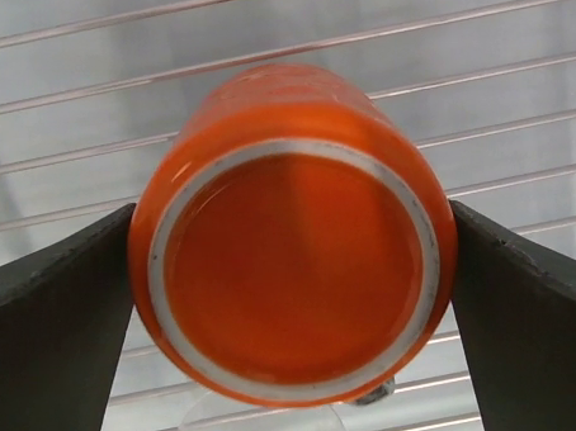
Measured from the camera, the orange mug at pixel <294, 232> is 11.3cm away.
